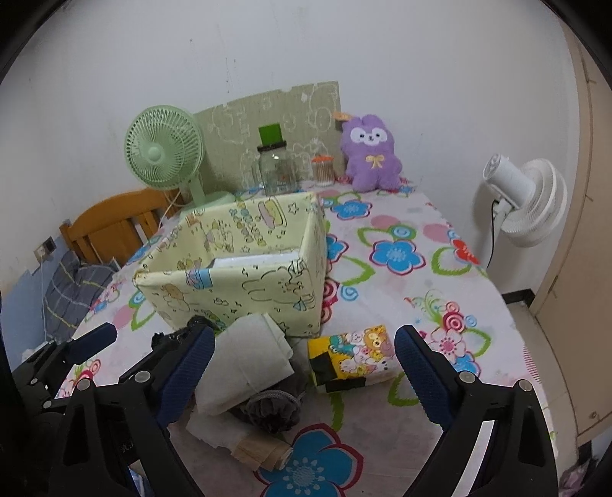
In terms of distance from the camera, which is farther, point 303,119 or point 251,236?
point 303,119

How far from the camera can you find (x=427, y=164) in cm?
59.6

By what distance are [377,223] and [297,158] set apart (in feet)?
1.179

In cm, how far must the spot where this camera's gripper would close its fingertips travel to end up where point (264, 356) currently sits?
5.7

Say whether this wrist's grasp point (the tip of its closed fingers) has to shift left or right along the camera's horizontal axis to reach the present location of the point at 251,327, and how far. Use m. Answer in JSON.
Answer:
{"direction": "left", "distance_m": 0.045}

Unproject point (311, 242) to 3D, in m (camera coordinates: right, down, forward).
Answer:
(0.007, -0.017, 0.210)

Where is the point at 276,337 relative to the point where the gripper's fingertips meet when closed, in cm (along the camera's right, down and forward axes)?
(-2.3, 2.3, 4.8)

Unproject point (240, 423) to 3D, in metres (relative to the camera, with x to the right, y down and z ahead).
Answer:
(-0.053, 0.134, 0.157)

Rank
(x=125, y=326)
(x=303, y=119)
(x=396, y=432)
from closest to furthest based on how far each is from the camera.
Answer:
1. (x=396, y=432)
2. (x=125, y=326)
3. (x=303, y=119)

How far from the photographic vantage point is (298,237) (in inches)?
12.86

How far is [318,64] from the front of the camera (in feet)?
1.503

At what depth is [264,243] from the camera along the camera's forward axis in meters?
0.338

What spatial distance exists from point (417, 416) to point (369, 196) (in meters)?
0.446

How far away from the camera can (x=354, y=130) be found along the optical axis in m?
0.508

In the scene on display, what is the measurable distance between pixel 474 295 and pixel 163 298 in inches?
14.06

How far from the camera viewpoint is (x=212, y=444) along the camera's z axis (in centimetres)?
13.8

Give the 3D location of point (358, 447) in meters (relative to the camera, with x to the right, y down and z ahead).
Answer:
(0.042, 0.144, 0.138)

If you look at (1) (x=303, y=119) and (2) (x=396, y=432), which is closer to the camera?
(2) (x=396, y=432)

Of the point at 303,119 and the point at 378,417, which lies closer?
the point at 378,417

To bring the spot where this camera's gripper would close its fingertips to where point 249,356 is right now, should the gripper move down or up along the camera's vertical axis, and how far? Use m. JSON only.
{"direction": "down", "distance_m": 0.035}

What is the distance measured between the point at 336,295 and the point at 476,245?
784 mm

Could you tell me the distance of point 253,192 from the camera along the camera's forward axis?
65.8cm

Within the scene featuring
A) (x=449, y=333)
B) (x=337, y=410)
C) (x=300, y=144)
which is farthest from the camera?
(x=300, y=144)

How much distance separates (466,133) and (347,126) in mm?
386

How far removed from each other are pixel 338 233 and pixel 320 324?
187 millimetres

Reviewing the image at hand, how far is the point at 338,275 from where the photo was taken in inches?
12.05

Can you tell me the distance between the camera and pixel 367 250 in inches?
13.33
